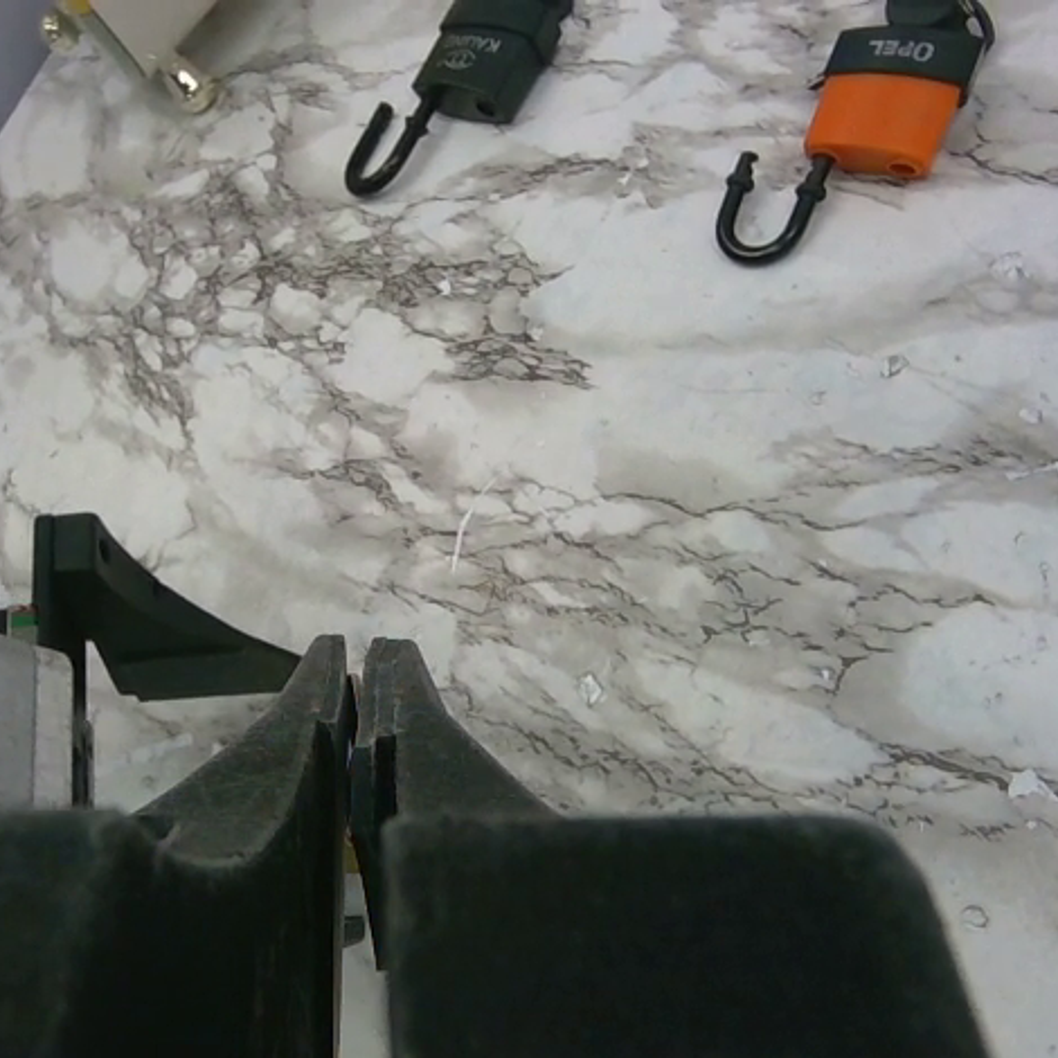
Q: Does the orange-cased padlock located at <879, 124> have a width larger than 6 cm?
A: No
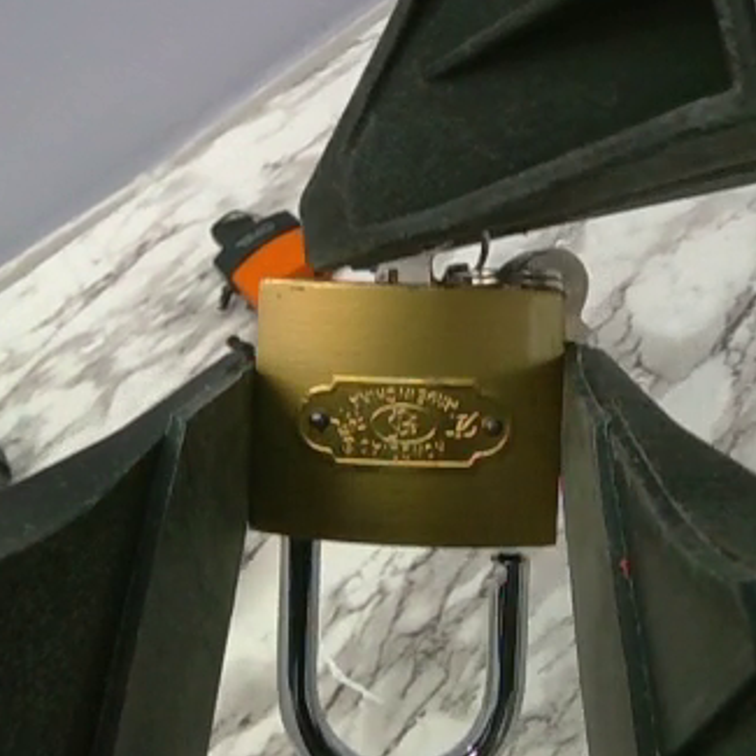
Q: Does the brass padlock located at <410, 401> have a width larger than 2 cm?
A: Yes
